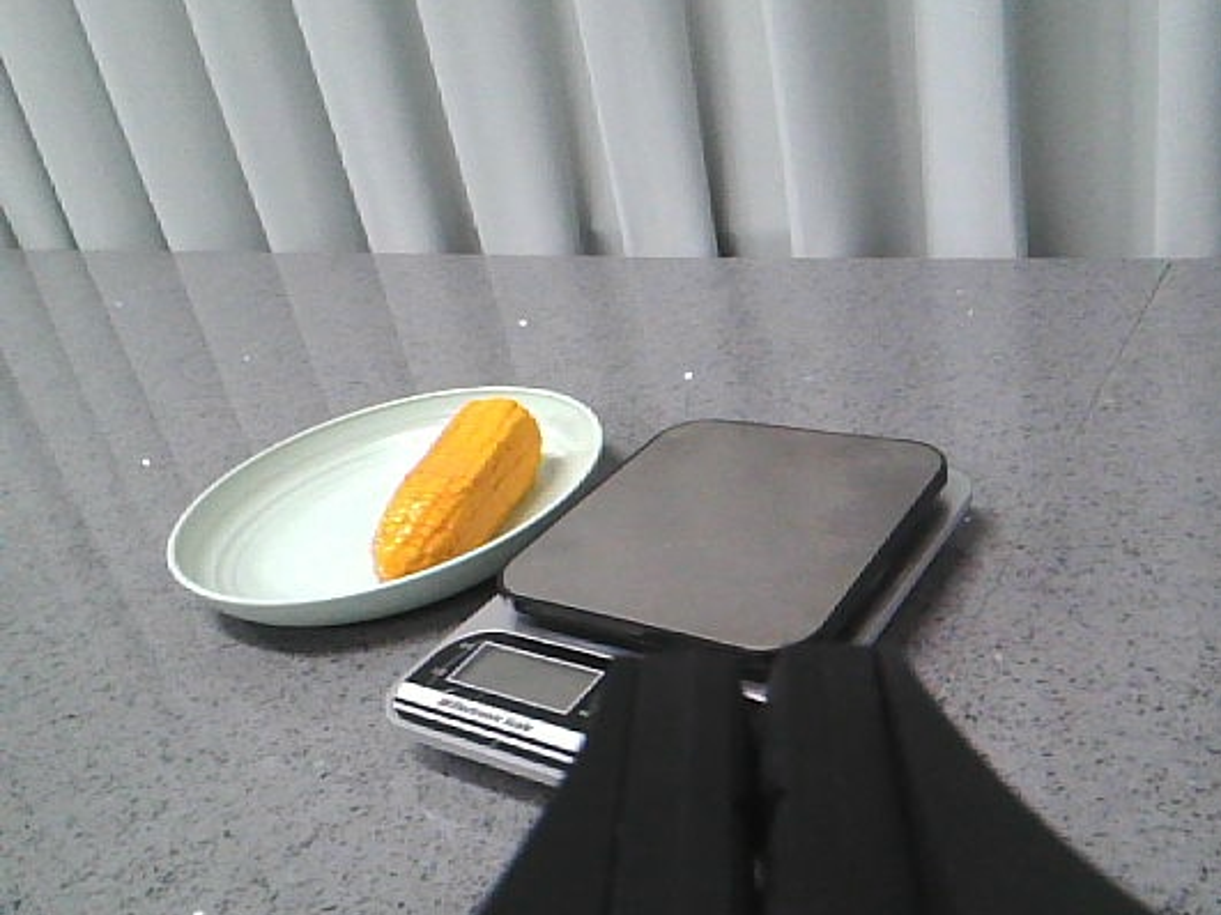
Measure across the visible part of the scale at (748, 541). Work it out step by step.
Physical span ≈ 22.5 cm
Opposite edges: (399, 725), (938, 451)
Apparent span = √((938 − 399)² + (725 − 451)²) = 605 px
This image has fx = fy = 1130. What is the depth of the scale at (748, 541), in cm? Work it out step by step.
Distance = focal length × physical span ÷ apparent span = 1130 × 22.5 ÷ 605 = 42.0 cm
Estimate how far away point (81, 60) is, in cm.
100.1
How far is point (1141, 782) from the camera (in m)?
0.334
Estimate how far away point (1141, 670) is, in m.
0.376
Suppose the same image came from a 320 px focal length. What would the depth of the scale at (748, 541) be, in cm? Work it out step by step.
Distance = focal length × physical span ÷ apparent span = 320 × 22.5 ÷ 605 = 11.9 cm
